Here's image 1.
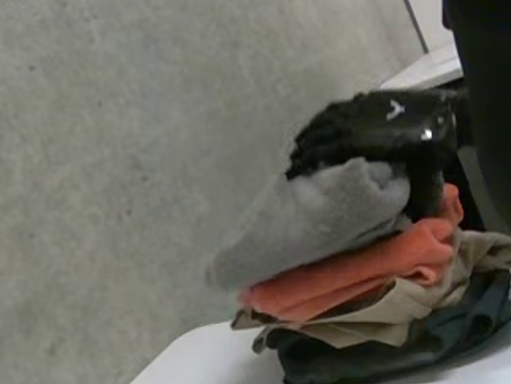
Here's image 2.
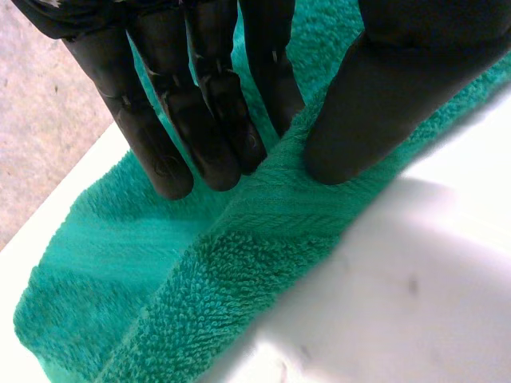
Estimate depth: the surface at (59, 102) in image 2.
529 mm.
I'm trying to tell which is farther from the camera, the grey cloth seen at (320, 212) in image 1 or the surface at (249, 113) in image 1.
The surface at (249, 113) in image 1.
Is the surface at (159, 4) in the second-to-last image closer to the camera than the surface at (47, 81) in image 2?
No.
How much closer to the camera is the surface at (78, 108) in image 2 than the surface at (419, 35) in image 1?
2080 mm.
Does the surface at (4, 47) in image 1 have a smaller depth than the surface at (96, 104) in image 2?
No.
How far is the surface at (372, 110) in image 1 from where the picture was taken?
591 mm.
